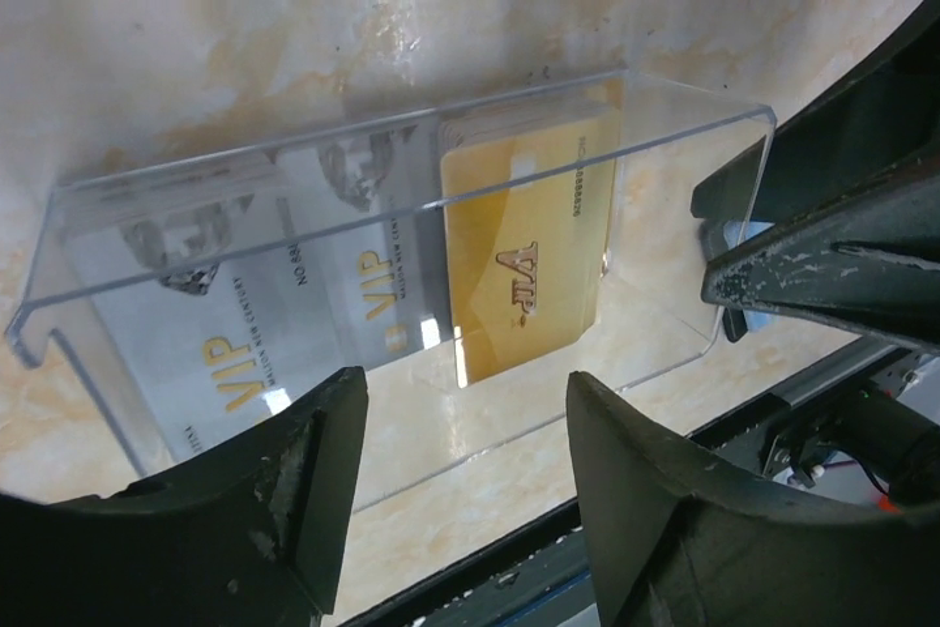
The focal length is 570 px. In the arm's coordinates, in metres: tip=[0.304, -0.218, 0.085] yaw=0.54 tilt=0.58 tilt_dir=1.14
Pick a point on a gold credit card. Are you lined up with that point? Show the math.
Gold credit card: pixel (524, 231)
Going straight down, the gripper lands at: (377, 287)
Gap right in the picture ≈ 0.037 m
Gap up in the picture ≈ 0.025 m
Picture right, in the arm's axes = (cos(yaw), sin(yaw)) = (cos(0.54), sin(0.54)) = (0.858, 0.514)
Picture up, in the arm's axes = (-sin(yaw), cos(yaw)) = (-0.514, 0.858)
Move = gap right * picture right + gap up * picture up = 0.037 * (0.858, 0.514) + 0.025 * (-0.514, 0.858) = (0.019, 0.040) m
Target = tip + move = (0.304, -0.218) + (0.019, 0.040) = (0.323, -0.178) m
Length of the move = sqrt(0.019^2 + 0.040^2) = 0.044 m
Lined up (within 0.02 m)? 0.044 >= 0.02, so no
